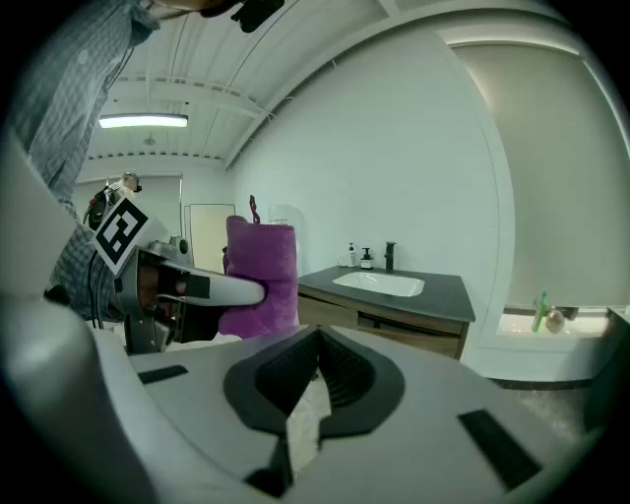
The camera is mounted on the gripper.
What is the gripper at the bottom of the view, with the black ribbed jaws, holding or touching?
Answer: a piece of whitish material
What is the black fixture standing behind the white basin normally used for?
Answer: It is a faucet, used to run water into the sink.
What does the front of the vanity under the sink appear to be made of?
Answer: wood
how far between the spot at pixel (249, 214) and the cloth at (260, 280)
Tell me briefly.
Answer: 254 centimetres
